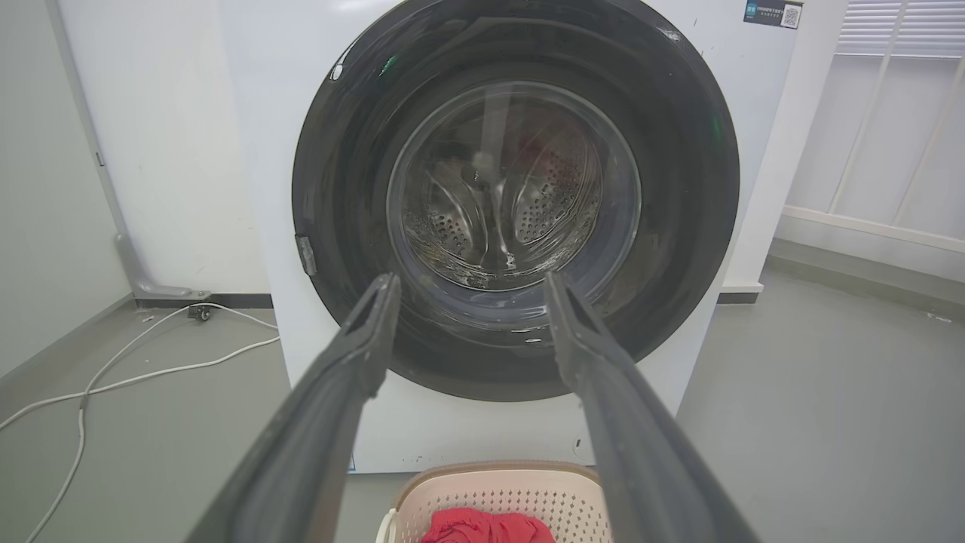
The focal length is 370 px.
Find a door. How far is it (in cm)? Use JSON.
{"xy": [693, 197], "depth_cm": 40.7}
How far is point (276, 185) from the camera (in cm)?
41.6
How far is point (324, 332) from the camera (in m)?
0.497
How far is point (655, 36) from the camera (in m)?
0.332
